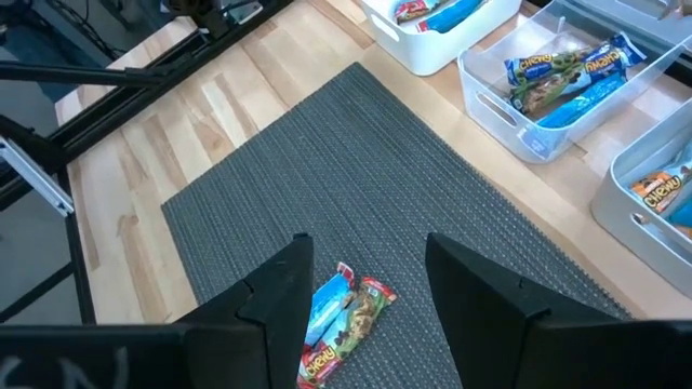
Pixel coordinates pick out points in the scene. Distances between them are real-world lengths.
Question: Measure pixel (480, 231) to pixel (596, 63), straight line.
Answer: Approximately 21.8 centimeters

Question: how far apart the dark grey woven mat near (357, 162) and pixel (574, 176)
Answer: Approximately 23.9 centimeters

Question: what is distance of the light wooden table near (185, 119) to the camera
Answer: Approximately 57.5 centimeters

